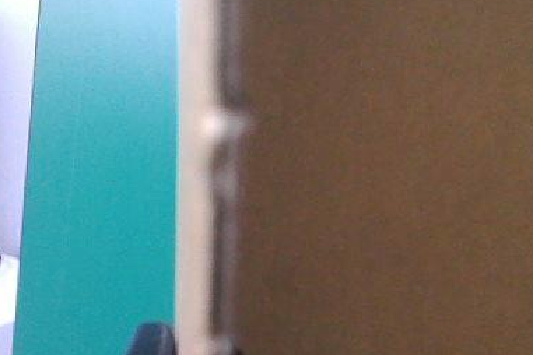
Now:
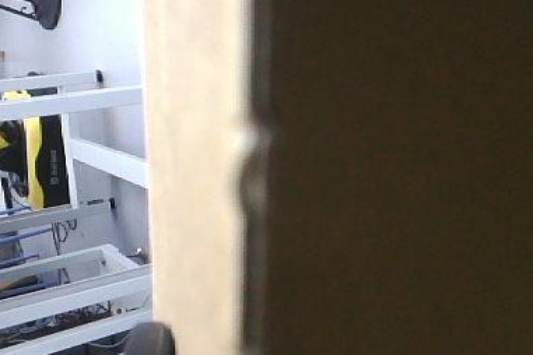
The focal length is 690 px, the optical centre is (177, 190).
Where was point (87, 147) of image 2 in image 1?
out of view
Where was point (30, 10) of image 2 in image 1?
out of view
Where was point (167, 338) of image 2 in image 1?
on the gripper
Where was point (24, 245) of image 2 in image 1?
out of view
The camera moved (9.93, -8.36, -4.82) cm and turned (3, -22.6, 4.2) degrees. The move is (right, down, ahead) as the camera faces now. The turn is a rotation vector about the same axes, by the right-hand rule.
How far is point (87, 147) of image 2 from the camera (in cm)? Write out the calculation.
Match in image 1: out of view, so can't triangulate
Estimated depth ≈ 264.5 cm
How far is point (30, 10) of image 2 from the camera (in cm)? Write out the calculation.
Match in image 1: out of view, so can't triangulate
Estimated depth ≈ 319.4 cm
